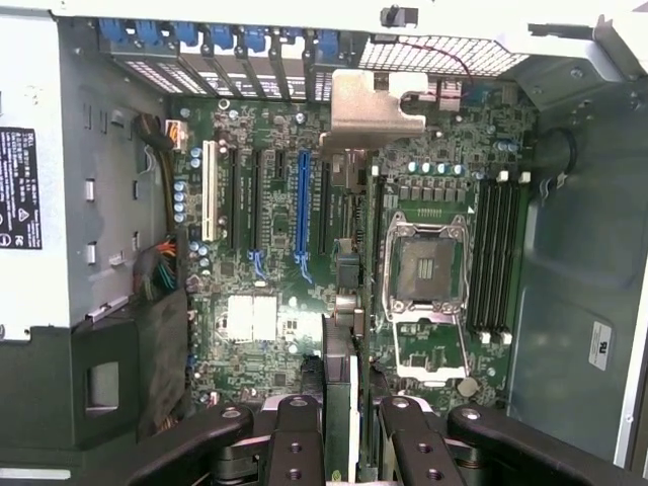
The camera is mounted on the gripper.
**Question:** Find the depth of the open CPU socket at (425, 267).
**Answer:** 36.7 centimeters.

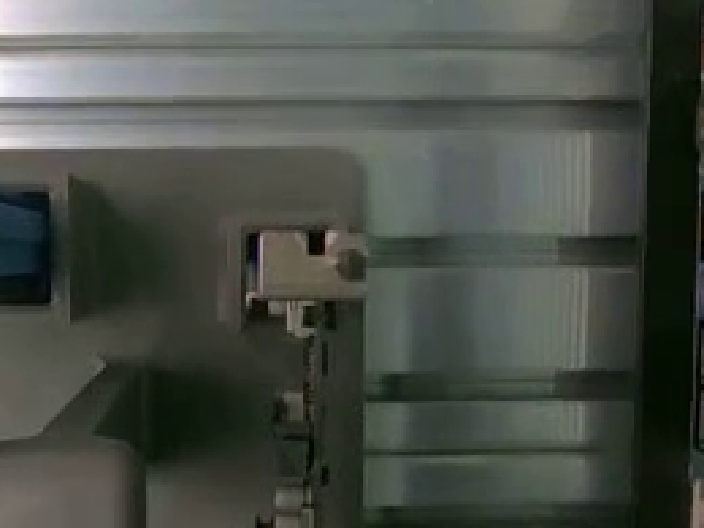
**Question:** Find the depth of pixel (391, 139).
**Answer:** 31.6 centimeters.

